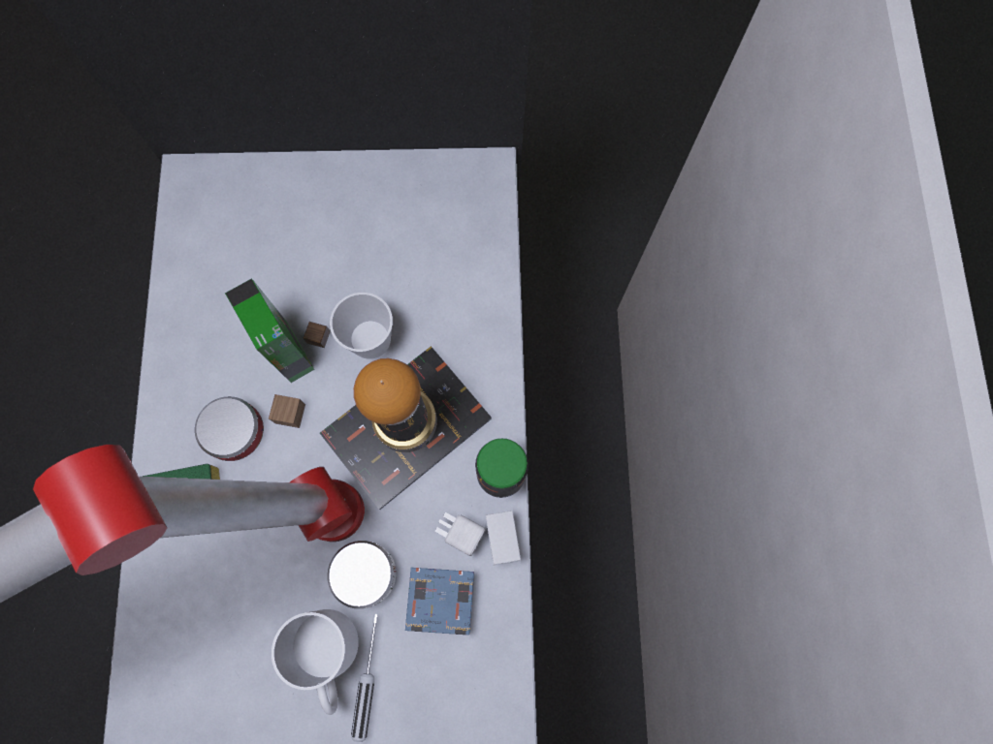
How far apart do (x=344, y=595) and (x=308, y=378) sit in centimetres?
30.4

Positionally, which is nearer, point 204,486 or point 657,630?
point 204,486

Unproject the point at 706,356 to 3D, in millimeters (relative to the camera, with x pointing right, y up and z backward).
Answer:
(323, 25, -1171)

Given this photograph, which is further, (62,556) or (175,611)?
(175,611)

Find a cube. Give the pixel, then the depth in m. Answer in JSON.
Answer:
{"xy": [316, 334], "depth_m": 1.065}

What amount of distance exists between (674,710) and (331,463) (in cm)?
85.5

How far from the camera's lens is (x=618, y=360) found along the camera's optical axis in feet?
6.314

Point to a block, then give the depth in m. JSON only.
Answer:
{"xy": [287, 411], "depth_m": 1.027}

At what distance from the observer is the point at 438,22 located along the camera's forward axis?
906mm

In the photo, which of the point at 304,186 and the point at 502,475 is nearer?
the point at 502,475

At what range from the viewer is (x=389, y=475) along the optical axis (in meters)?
1.027

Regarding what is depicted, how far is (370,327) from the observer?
3.579 feet

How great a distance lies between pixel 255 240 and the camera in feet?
3.707

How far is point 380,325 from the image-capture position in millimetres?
1092

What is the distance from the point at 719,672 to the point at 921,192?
0.812m

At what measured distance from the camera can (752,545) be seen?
98.5 centimetres

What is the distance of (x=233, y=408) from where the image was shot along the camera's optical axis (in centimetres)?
102.8

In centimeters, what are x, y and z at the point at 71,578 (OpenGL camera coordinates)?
(-99.4, -48.4, -178.0)

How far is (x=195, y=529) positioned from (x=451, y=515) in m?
0.439
